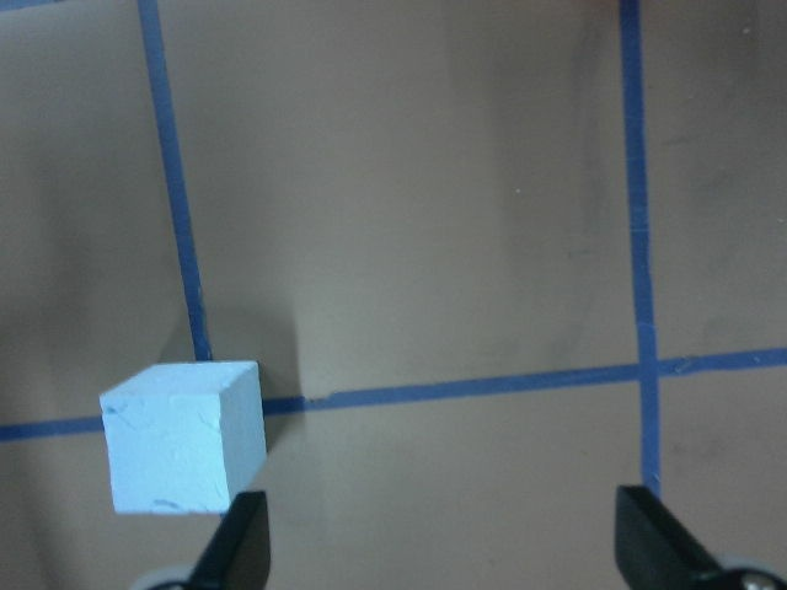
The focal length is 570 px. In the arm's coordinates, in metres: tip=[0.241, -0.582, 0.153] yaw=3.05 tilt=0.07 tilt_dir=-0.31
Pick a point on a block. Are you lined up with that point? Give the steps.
Block: pixel (185, 430)
Where the gripper would land: (438, 370)
Error right in the image ≈ -0.118 m
Error up in the image ≈ -0.013 m
Image right, in the arm's axes = (cos(yaw), sin(yaw)) = (cos(3.05), sin(3.05)) = (-0.996, 0.091)
Image up, in the arm's axes = (-sin(yaw), cos(yaw)) = (-0.091, -0.996)
Move = error right · image right + error up · image up = -0.118 · (-0.996, 0.091) + (-0.013) · (-0.091, -0.996) = (0.119, 0.002) m
Goal = tip + move = (0.241, -0.582) + (0.119, 0.002) = (0.360, -0.580) m
Length of the move = √(0.119² + 0.002²) = 0.119 m
Lined up (within 0.02 m)? 0.119 ≥ 0.02, so no
